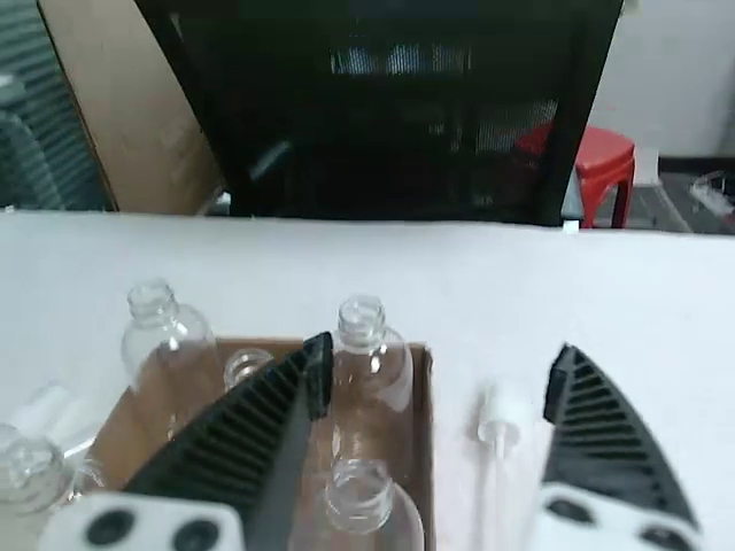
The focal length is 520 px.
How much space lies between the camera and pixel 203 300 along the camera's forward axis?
42.1 centimetres

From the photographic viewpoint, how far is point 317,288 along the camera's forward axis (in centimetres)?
42.5

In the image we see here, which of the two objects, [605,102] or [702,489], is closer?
[702,489]

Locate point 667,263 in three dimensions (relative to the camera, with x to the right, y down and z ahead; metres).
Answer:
(0.235, -0.010, 0.421)

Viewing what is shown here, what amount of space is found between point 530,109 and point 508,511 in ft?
1.559

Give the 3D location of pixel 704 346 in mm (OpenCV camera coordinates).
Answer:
(219, 47, 348)

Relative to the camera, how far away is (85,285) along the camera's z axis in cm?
44.7

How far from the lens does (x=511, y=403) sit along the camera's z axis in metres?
0.308

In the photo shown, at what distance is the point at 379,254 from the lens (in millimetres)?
458

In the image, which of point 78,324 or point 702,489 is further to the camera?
point 78,324

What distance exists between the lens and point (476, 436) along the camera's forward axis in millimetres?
298

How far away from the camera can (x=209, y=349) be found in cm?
27.5

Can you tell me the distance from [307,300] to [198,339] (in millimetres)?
153

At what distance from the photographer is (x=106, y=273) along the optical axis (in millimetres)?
458

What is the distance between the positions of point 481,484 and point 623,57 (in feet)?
6.505

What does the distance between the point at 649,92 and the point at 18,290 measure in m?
2.063

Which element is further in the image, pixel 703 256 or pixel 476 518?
pixel 703 256

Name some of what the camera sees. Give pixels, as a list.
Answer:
- box (422,380)
- bottles (365,335)
- red stool (604,152)
